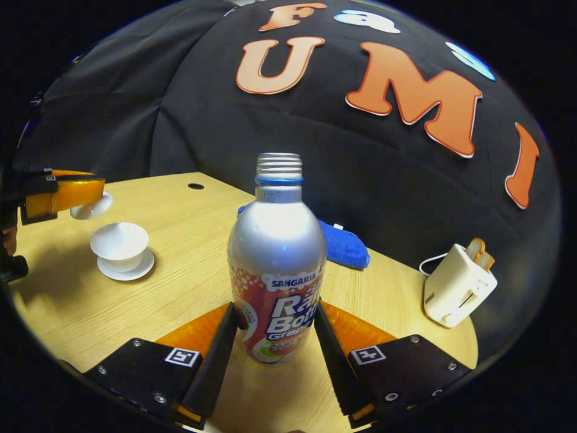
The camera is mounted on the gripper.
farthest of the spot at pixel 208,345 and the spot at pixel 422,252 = the spot at pixel 422,252
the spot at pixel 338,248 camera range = 37.7 cm
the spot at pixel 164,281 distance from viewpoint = 19.6 cm
